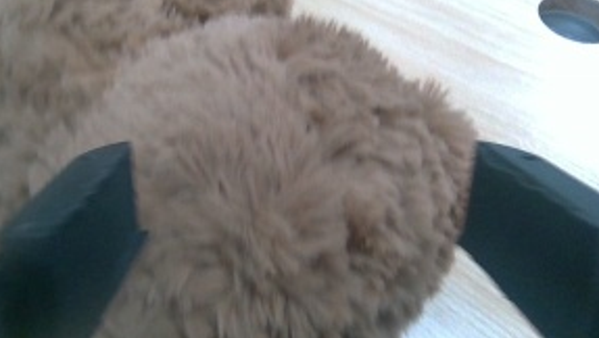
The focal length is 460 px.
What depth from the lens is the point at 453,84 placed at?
10.82 inches

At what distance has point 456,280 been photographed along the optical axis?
214mm

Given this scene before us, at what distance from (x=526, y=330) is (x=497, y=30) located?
189mm

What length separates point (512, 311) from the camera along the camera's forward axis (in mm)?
208

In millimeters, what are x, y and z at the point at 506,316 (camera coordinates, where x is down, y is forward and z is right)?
(63, 207, 88)

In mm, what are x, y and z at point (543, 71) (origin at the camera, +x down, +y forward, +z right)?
(-59, 282, 146)

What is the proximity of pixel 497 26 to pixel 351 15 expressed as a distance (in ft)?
0.311

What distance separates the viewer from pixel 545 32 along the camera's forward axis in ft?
0.986

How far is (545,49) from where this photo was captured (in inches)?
11.51

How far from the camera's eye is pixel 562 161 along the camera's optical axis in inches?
9.79

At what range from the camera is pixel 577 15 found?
309 mm

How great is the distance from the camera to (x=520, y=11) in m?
0.311

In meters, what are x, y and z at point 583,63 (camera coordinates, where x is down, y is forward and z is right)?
(-0.065, 0.287, 0.172)

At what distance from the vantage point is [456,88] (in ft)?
0.898
